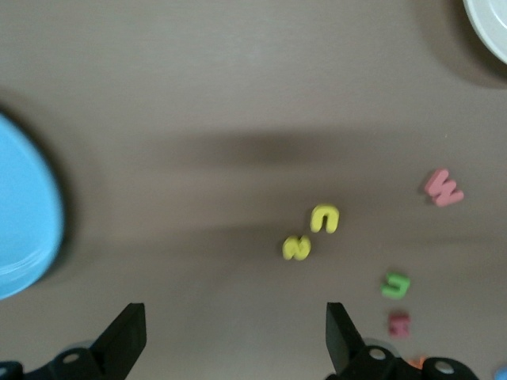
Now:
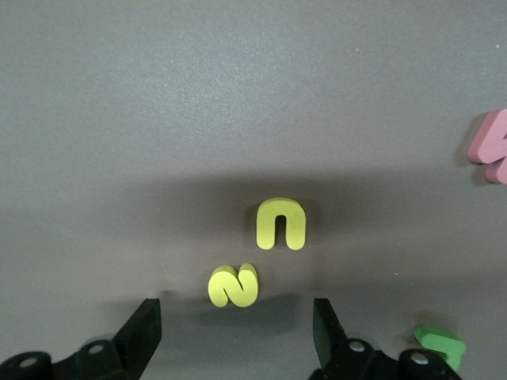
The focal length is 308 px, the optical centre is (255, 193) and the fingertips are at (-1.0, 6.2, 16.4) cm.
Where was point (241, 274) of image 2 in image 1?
[301, 243]
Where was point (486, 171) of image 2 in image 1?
[432, 198]
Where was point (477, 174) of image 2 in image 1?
[427, 199]
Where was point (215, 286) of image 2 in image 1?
[287, 249]
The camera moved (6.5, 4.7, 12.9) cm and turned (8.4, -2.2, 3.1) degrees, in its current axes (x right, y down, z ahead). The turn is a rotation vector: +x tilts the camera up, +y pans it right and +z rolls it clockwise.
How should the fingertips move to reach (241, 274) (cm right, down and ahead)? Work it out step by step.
Same point in image 1: (301, 243)
Lens distortion: small
Corrected for the turn = (301, 243) rotated by (-8.4, 2.2, -3.1) degrees = (319, 288)
Parallax in x = 319 - 241 = 78 px
Pixels from centre = 319 - 255 = 64 px
Depth = (focal length * move right - pixels from centre * move ahead) / parallax = (308 * 6.5 - 64 * 12.9) / 78 = (2002 - 825.6) / 78 = 1176.4 / 78 = 15.1 cm
Right of the camera = (x - centre x) * depth / focal length = (241 - 255) * 15.1 / 308 = -0.7 cm
Down from the camera = (y - centre y) * depth / focal length = (274 - 193) * 15.1 / 308 = 4.0 cm
From the fingertips = (right, down, depth) - fingertips = (-0.7, 4.0, 15.1) - (-1.0, 6.2, 16.4) = (0.3, -2.2, -1.3) cm
If I closed now, would that point be between the fingertips? no
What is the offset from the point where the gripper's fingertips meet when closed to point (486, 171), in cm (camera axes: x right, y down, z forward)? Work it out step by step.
Same point in image 1: (432, 198)
Lens distortion: small
Corrected for the turn = (432, 198) rotated by (-8.4, 2.2, -3.1) degrees = (451, 234)
Parallax in y = 234 - 171 = 63 px
Pixels from centre = 234 - 193 = 41 px
Depth = (focal length * move down - pixels from centre * move ahead) / parallax = (308 * 4.7 - 41 * 12.9) / 63 = (1447.6 - 528.9) / 63 = 918.7 / 63 = 14.6 cm
Right of the camera ~ 11.1 cm
Down from the camera ~ -1.1 cm
From the fingertips = (right, down, depth) - fingertips = (11.1, -1.1, 14.6) - (-1.0, 6.2, 16.4) = (12.1, -7.3, -1.8) cm
If I closed now, would that point be between the fingertips? no
